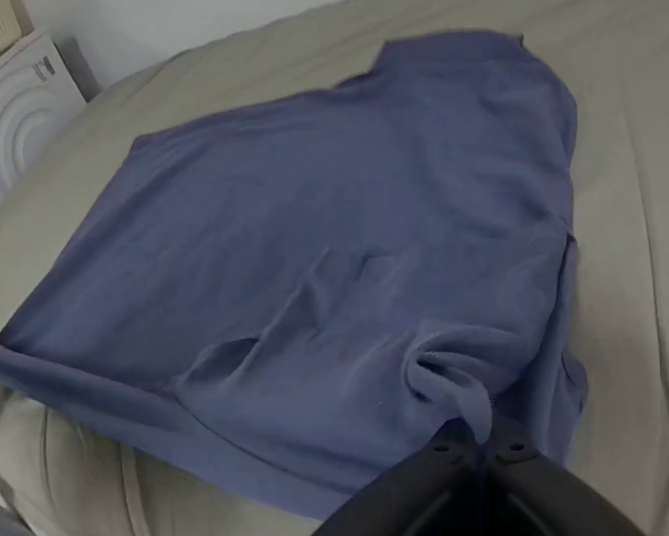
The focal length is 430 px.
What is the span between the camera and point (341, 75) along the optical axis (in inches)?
21.94

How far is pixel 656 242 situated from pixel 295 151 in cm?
35.4

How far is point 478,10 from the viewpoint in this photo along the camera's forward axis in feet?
1.91

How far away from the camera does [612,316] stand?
0.689 ft

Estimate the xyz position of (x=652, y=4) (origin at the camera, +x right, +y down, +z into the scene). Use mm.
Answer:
(419, -383, 416)

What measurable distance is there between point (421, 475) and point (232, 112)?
59.6 cm

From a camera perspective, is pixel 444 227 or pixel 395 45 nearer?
pixel 444 227

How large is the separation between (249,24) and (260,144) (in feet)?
3.10

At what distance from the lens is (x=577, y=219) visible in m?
0.26

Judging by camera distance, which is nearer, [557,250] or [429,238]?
[557,250]

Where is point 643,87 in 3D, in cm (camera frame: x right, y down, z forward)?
(28.6, -17.8, 31.5)

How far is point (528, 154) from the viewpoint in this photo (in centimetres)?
30.8

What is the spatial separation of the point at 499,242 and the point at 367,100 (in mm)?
258

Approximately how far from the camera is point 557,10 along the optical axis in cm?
49.2

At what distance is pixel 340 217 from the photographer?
1.171ft

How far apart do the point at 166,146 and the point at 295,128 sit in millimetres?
247

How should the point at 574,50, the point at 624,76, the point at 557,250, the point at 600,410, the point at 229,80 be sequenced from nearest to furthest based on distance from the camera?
the point at 600,410 → the point at 557,250 → the point at 624,76 → the point at 574,50 → the point at 229,80

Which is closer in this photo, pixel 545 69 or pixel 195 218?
pixel 545 69

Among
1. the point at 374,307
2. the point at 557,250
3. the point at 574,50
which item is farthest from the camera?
the point at 574,50

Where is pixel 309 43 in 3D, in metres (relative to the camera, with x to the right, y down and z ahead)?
(-0.068, -0.400, 0.734)

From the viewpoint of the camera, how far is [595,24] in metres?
0.43

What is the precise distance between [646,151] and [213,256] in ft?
1.26

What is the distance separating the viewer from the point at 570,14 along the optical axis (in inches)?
18.48
